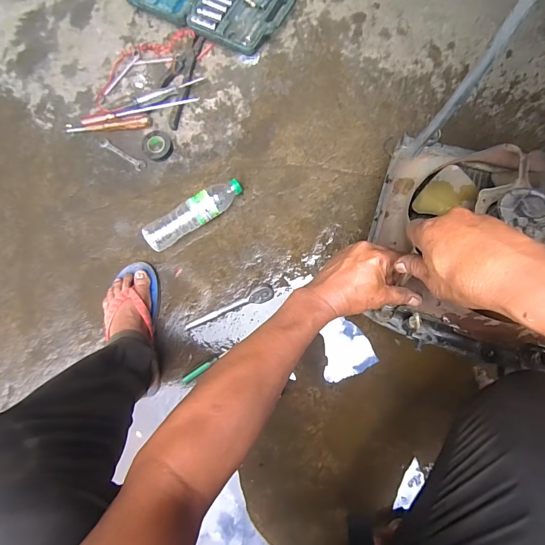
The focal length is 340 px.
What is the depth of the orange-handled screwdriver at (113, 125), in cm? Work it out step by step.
Edge pixels: (65, 129), (150, 121)
Real size across the line of sight ~ 19.1 cm
Size in the image = sqrt((150 - 65)**2 + (129 - 121)**2) = 85 px
Depth = focal length * real size / size in the image = 340 * 19.1 / 85 = 76.4 cm
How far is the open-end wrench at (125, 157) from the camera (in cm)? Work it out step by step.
Edge pixels: (101, 141), (144, 169)
Real size across the line of sight ~ 11.5 cm
Size in the image = sqrt((144 - 101)**2 + (169 - 141)**2) = 51 px
Depth = focal length * real size / size in the image = 340 * 11.5 / 51 = 76.7 cm
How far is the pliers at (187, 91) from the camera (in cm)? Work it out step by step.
Edge pixels: (201, 36), (173, 130)
Real size across the line of sight ~ 22.2 cm
Size in the image = sqrt((201 - 173)**2 + (130 - 36)**2) = 98 px
Depth = focal length * real size / size in the image = 340 * 22.2 / 98 = 77.0 cm
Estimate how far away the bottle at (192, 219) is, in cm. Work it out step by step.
Edge pixels: (147, 243), (240, 184)
Real size across the line of sight ~ 23.2 cm
Size in the image = sqrt((240 - 147)**2 + (243 - 184)**2) = 110 px
Depth = focal length * real size / size in the image = 340 * 23.2 / 110 = 71.7 cm
